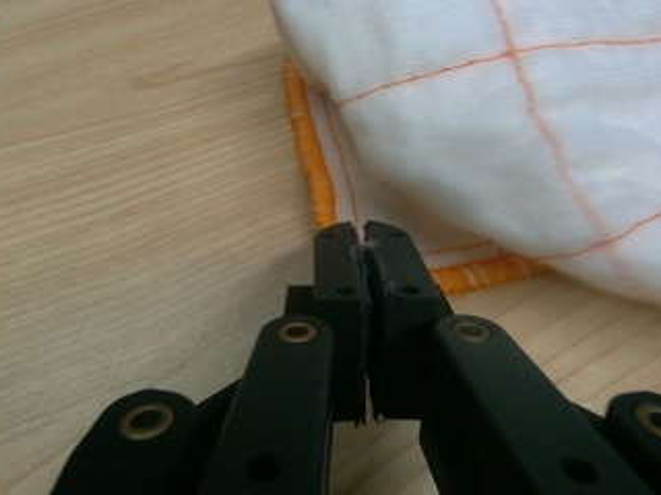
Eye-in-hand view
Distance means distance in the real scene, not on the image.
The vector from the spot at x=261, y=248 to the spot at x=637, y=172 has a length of 0.087 m.
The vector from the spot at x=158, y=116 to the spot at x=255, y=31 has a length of 0.050 m.
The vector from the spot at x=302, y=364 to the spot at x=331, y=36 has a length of 0.064 m.
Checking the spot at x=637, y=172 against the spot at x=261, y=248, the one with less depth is the spot at x=637, y=172.
